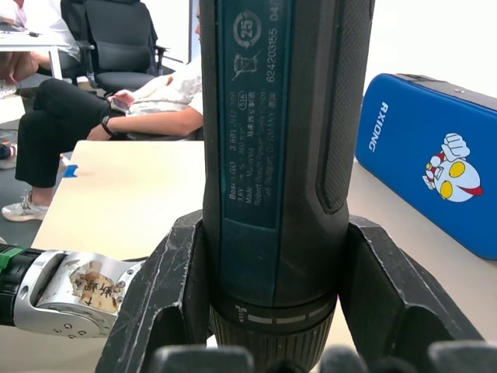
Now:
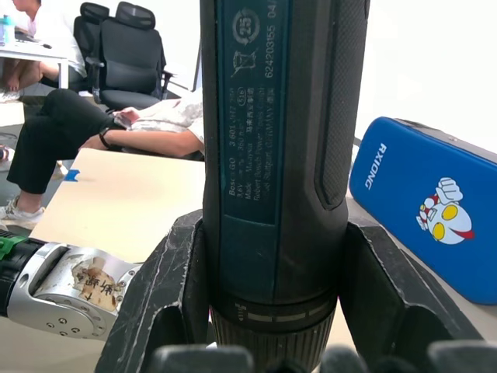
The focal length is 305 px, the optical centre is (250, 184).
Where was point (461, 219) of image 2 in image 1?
[469, 175]
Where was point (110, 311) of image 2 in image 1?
[112, 312]
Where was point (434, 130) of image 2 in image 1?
[439, 82]
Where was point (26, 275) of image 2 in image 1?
[26, 287]
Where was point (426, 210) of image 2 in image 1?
[433, 168]
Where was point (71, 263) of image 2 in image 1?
[68, 270]
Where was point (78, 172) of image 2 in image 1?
[76, 167]
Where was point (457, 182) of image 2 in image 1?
[464, 137]
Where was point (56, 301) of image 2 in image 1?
[58, 308]
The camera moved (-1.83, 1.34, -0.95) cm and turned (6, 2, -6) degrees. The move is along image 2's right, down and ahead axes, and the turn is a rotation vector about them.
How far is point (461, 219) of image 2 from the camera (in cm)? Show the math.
Same point in image 1: (469, 175)
Lens distortion: small
With the camera's turn undone = (469, 175) rotated by (-6, -2, 6) degrees = (453, 229)
Shift in y = 229 − 219 = 10 px
Pixels from centre = 229 − 184 = 45 px
Depth = (focal length × move down − pixels from centre × move ahead) / shift = (305 × 1.34 − 45 × (-0.95)) / 10 = (408.7 − (-42.75)) / 10 = 451.45 / 10 = 45.1 cm
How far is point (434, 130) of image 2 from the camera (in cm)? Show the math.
Same point in image 1: (439, 82)
Lens distortion: small
With the camera's turn undone = (439, 82) rotated by (-6, -2, 6) degrees = (428, 137)
Shift in y = 137 − 130 = 7 px, too small to triangulate
Estimated depth ≈ 58.5 cm
